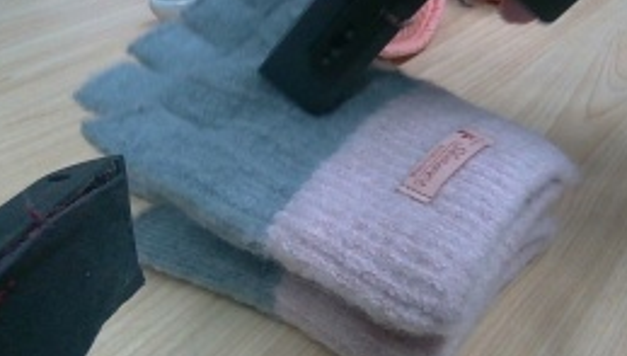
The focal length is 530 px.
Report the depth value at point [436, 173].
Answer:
roughly 14.3 centimetres
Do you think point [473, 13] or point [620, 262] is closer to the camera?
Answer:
point [620, 262]
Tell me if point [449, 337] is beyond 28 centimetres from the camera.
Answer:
no
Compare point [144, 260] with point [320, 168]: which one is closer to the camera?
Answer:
point [320, 168]
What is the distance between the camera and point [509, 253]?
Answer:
roughly 14.6 centimetres
